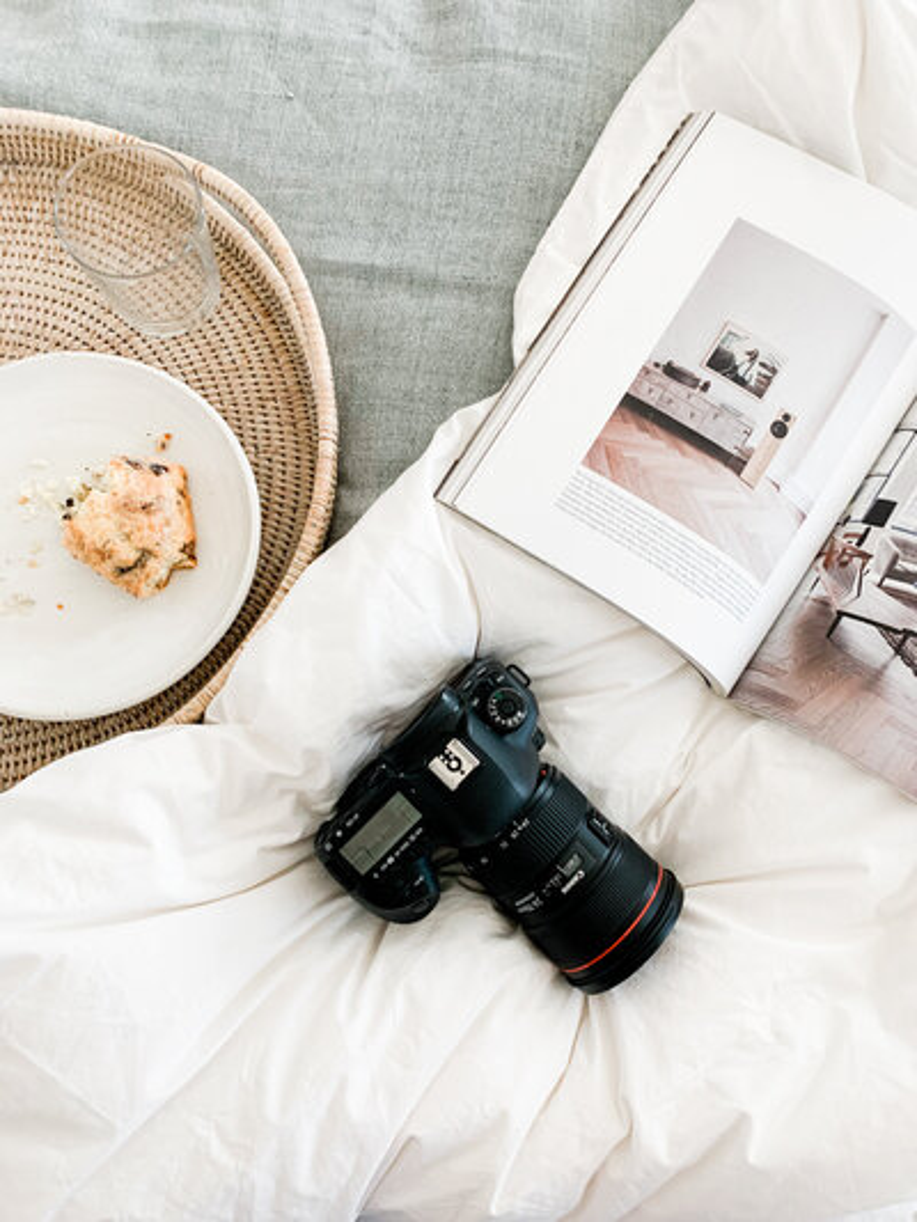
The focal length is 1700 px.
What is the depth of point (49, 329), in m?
1.132
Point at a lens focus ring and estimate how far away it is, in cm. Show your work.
Position in the image: (530, 837)
Edges: (484, 886), (576, 789)
Size in pixels = sqrt((576 - 484)^2 + (886 - 789)^2) = 134 px
Real size ≈ 7.5 cm
Depth = focal length * real size / size in pixels = 1700 * 7.5 / 134 = 95.1 cm
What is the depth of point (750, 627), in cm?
99.5
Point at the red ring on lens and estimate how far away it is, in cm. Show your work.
Position in the image: (624, 931)
Edges: (569, 975), (661, 867)
Size in pixels = sqrt((661 - 569)^2 + (975 - 867)^2) = 142 px
Real size ≈ 7.9 cm
Depth = focal length * real size / size in pixels = 1700 * 7.9 / 142 = 94.6 cm
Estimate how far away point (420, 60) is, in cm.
115.1
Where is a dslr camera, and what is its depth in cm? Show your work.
Position in the image: (500, 833)
Edges: (372, 760), (661, 938)
Size in pixels = sqrt((661 - 372)^2 + (938 - 760)^2) = 339 px
Real size ≈ 19.0 cm
Depth = focal length * real size / size in pixels = 1700 * 19.0 / 339 = 95.3 cm
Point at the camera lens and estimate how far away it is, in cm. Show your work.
Position in the image: (578, 886)
Edges: (516, 819), (645, 961)
Size in pixels = sqrt((645 - 516)^2 + (961 - 819)^2) = 192 px
Real size ≈ 10.7 cm
Depth = focal length * real size / size in pixels = 1700 * 10.7 / 192 = 94.7 cm
